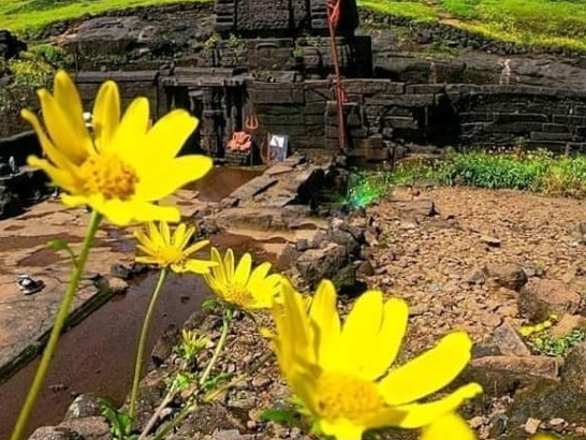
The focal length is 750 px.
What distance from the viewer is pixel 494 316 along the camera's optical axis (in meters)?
4.71

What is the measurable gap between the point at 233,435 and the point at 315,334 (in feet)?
9.92

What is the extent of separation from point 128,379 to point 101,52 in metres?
18.1

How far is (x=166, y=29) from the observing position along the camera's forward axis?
73.5 ft

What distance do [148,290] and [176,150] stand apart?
605 centimetres

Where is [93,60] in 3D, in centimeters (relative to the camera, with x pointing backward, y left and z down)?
(-2091, 564, -451)

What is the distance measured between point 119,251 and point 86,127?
6.96 meters

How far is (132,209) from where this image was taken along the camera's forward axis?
1.89ft

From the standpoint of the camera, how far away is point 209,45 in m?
15.8

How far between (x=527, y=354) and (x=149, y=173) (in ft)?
11.1

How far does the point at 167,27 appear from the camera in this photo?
893 inches

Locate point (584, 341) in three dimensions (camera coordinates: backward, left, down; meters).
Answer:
(-3.70, -1.40, 0.59)

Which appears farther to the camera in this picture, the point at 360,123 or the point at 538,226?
the point at 360,123

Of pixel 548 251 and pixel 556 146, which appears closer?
pixel 548 251

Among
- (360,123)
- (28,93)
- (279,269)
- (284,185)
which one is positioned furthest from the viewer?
(28,93)

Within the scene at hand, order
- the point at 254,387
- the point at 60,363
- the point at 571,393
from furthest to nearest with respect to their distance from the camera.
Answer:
1. the point at 60,363
2. the point at 254,387
3. the point at 571,393

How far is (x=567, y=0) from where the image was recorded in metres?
23.9

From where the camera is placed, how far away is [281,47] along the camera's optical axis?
14090 millimetres

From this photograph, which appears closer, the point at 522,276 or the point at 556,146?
the point at 522,276

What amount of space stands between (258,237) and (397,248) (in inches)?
72.7

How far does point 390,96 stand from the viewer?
12287 millimetres

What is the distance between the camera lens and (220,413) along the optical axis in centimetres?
365

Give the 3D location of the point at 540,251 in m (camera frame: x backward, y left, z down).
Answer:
(-6.35, -2.05, 0.26)
